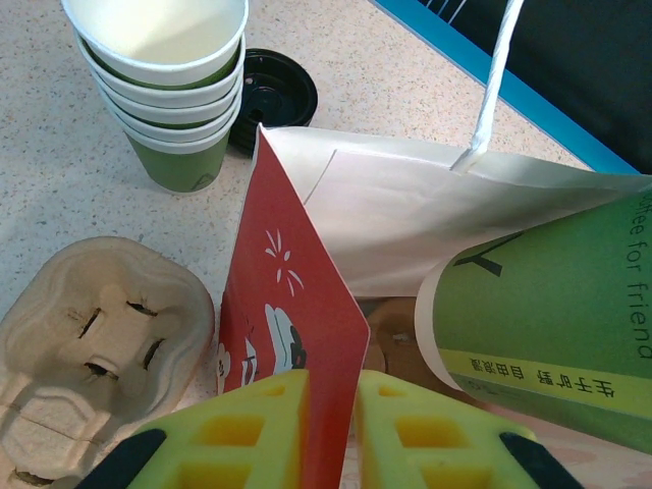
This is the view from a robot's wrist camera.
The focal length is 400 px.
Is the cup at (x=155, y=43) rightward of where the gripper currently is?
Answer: no
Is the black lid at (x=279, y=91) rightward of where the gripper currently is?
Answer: no
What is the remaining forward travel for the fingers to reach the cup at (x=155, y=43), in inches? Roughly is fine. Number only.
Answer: 6
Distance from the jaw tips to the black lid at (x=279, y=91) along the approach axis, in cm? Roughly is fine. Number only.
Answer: 33
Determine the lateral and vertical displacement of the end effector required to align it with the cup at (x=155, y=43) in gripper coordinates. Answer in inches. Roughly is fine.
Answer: 3 to the left, 3 up
